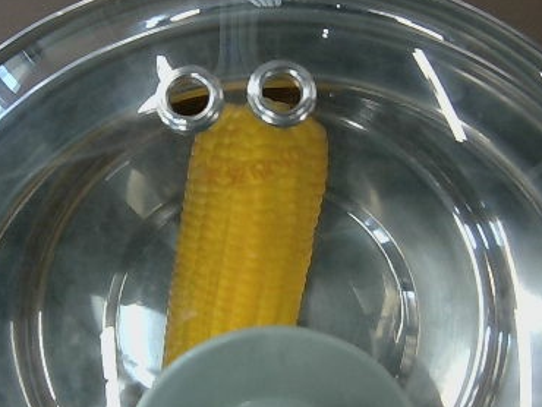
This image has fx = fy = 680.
What's the camera depth reading for the point at (x=246, y=21), in cm? Reply in plain English. The distance between the camera and the point at (x=246, y=21) comes out to 19.5 cm.
Check whether the distance from the camera to the point at (x=328, y=59) is below 30 cm. True or false? true
Which is at a greater distance from the camera, the point at (x=235, y=359) or the point at (x=503, y=123)? Reply in plain English. Checking the point at (x=235, y=359) against the point at (x=503, y=123), the farther from the camera turns out to be the point at (x=503, y=123).
